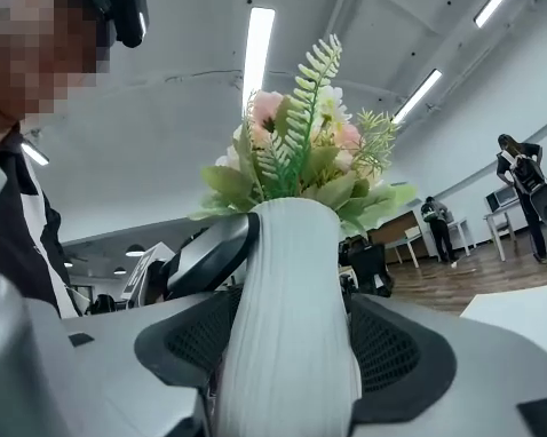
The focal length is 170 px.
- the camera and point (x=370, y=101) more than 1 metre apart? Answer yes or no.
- yes
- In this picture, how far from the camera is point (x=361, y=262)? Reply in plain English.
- Close to 1.84 metres.
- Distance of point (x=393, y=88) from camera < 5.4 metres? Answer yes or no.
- yes
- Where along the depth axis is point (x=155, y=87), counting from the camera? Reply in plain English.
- About 1.75 metres.
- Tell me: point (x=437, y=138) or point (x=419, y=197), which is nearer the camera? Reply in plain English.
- Point (x=437, y=138), I think.
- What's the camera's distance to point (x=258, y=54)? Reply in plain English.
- 1.19 metres.
